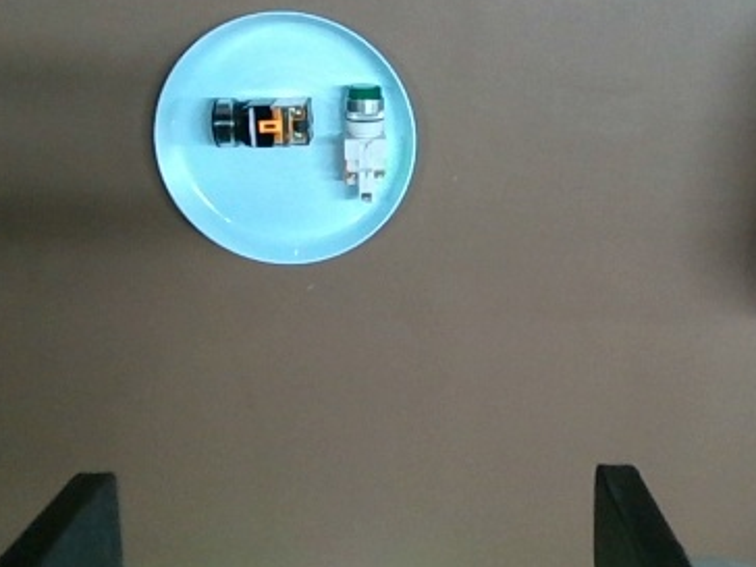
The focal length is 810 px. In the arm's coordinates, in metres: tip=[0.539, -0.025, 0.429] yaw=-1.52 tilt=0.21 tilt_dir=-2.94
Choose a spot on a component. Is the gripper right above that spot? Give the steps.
Component: at (362, 125)
Spot straight below the gripper: (378, 94)
Error right in the image ≈ -0.011 m
Error up in the image ≈ -0.020 m
Image right, in the arm's axes = (cos(yaw), sin(yaw)) = (cos(-1.52), sin(-1.52)) = (0.051, -0.999)
Image up, in the arm's axes = (-sin(yaw), cos(yaw)) = (0.999, 0.051)
Move = error right * image right + error up * image up = -0.011 * (0.051, -0.999) + (-0.020) * (0.999, 0.051) = (-0.021, 0.010) m
New position = tip + move = (0.539, -0.025) + (-0.021, 0.010) = (0.518, -0.015) m
Length of the move = sqrt((-0.021)^2 + 0.010^2) = 0.023 m
Lined up (within 0.02 m)? 0.023 >= 0.02, so no
